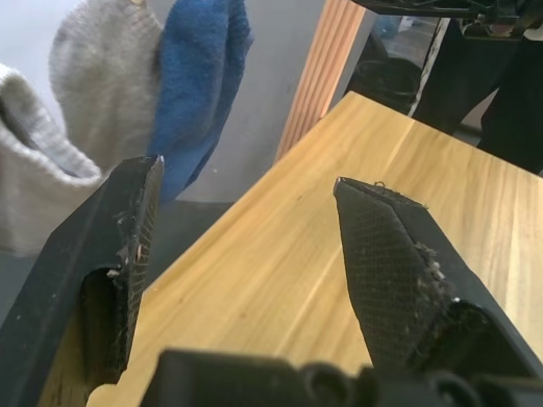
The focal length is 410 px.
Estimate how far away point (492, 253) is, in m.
0.39
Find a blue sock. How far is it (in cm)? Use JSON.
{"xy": [206, 40], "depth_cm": 22.9}
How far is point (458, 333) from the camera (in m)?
0.06
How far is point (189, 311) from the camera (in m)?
0.32
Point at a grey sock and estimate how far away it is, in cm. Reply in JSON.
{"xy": [104, 68], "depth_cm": 23.5}
